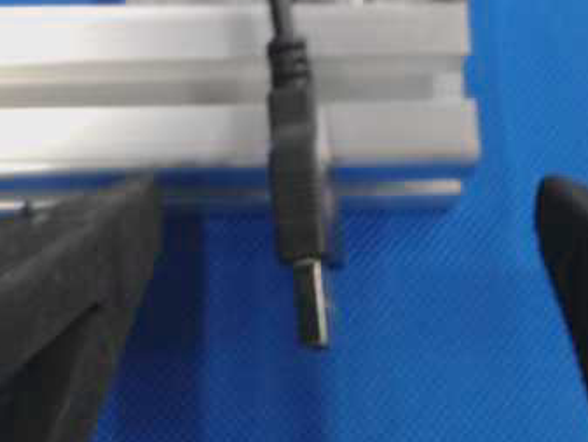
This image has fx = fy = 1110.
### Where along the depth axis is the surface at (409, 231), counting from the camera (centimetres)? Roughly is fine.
roughly 21 centimetres

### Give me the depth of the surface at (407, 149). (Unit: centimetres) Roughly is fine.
roughly 19 centimetres

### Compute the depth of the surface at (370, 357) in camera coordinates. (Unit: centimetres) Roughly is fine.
roughly 20 centimetres

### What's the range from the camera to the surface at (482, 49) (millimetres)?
roughly 219 millimetres

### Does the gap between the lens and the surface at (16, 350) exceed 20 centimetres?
no

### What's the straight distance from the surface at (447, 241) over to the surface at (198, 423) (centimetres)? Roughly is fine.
roughly 6 centimetres

